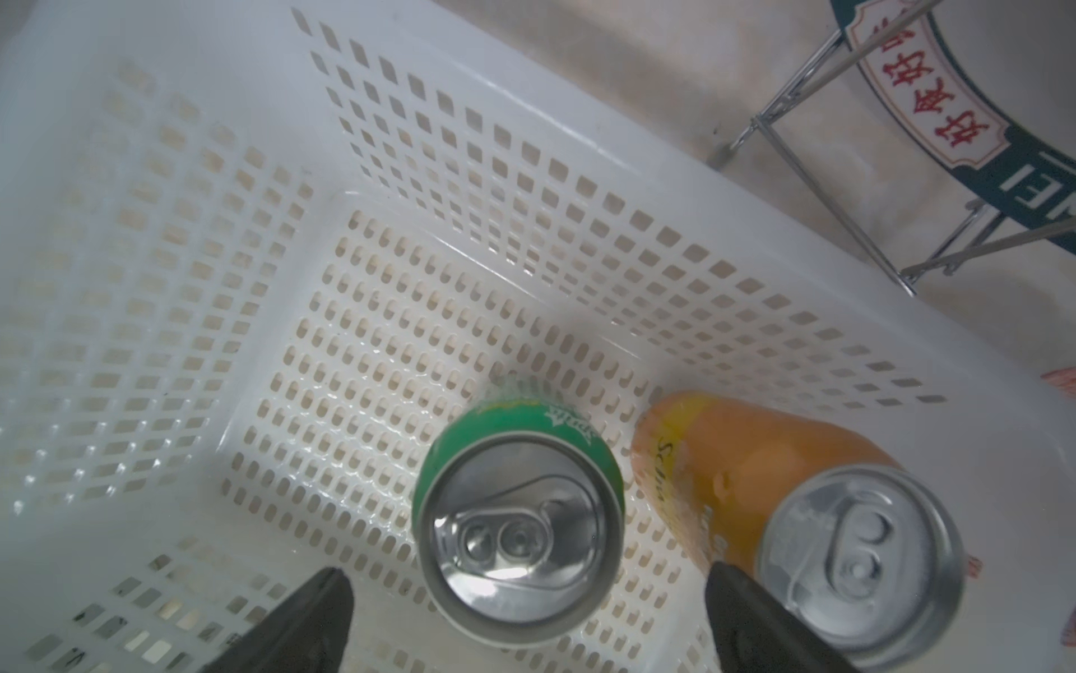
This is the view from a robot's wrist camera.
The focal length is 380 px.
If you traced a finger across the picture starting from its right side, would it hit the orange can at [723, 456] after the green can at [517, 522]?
no
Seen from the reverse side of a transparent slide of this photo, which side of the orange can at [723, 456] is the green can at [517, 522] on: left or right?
right
